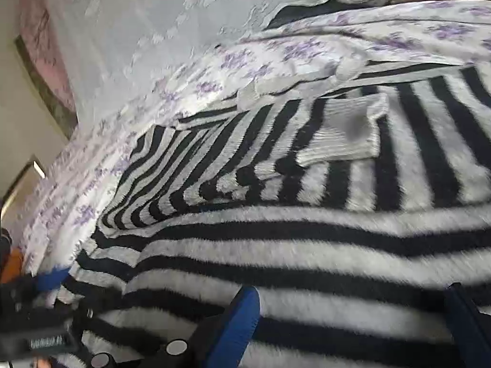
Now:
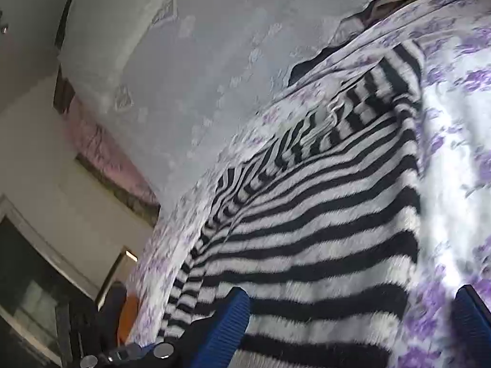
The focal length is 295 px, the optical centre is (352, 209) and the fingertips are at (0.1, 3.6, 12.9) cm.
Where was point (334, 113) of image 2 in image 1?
[376, 126]
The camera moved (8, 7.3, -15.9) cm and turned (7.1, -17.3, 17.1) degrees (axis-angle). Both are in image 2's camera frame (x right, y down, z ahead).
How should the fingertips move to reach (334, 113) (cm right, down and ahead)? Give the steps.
Match in image 1: (376, 126)
Lens distortion: small
Without the rotation = (376, 126) rotated by (-7.1, 17.3, -17.1) degrees = (446, 143)
Parallax in x = 446 - 334 = 112 px
Pixels from centre = 446 - 352 = 94 px
Depth = (focal length · move right - pixels from centre · move ahead) / parallax = (295 · 8 - 94 · (-15.9)) / 112 = (2360 - (-1494.6)) / 112 = 3854.6 / 112 = 34.4 cm
Right of the camera ≈ -2.3 cm
Down from the camera ≈ -11.6 cm
From the fingertips = (right, down, depth) - fingertips = (-2.3, -11.6, 34.4) - (0.1, 3.6, 12.9) = (-2.4, -15.2, 21.5) cm
Between the fingers? no
